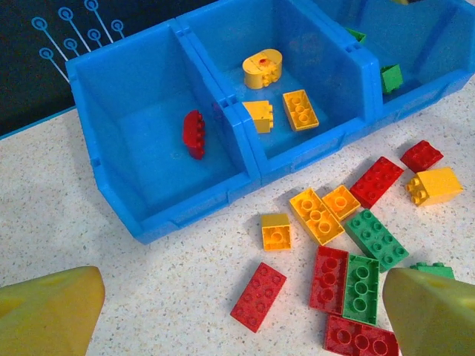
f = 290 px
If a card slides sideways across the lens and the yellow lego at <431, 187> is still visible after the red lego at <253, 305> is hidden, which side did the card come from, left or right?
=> left
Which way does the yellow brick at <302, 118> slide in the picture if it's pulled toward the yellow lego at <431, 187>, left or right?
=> right
